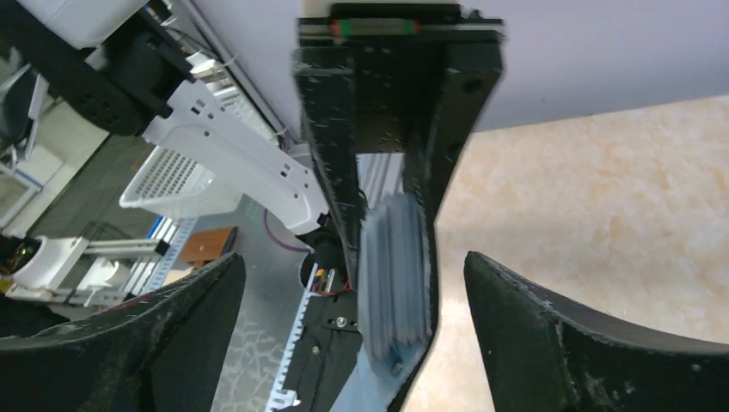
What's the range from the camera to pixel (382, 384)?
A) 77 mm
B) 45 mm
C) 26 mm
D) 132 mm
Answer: D) 132 mm
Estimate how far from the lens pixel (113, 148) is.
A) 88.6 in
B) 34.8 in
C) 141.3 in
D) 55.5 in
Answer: C) 141.3 in
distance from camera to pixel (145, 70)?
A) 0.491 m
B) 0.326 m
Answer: B) 0.326 m
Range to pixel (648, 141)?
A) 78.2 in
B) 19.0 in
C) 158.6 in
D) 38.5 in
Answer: B) 19.0 in
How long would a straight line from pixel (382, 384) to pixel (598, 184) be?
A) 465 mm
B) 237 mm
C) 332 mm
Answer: A) 465 mm
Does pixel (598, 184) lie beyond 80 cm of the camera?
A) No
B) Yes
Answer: A) No
